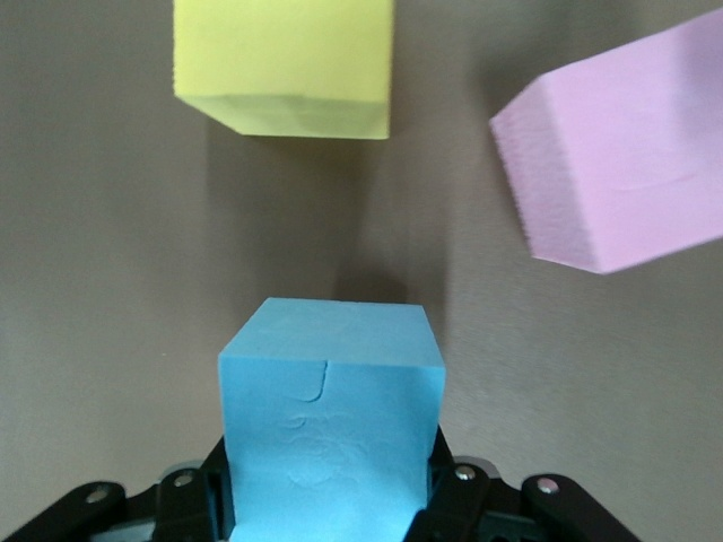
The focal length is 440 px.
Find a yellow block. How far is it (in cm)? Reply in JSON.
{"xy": [281, 69], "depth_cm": 12.1}
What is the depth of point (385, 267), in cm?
18.6
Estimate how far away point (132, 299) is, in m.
0.20
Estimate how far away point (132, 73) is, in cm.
18.3
